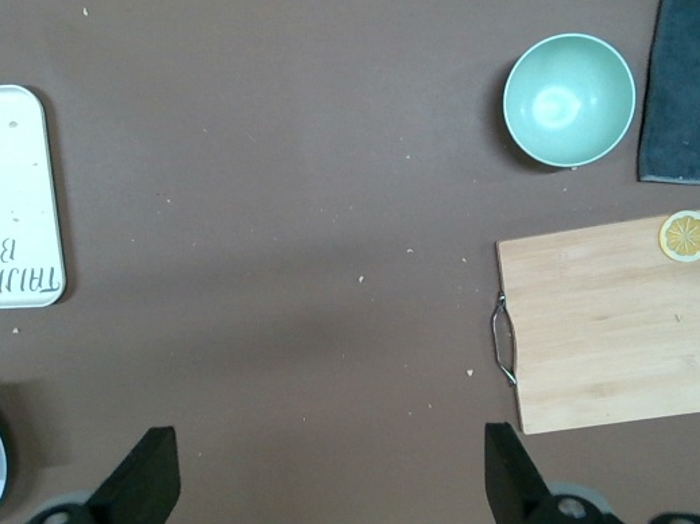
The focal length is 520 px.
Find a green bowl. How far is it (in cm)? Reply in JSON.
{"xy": [569, 100], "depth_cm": 57.1}
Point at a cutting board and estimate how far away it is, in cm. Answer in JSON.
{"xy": [617, 321], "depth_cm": 59.9}
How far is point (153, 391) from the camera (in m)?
0.652
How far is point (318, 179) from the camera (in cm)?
60.7
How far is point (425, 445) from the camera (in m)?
0.642
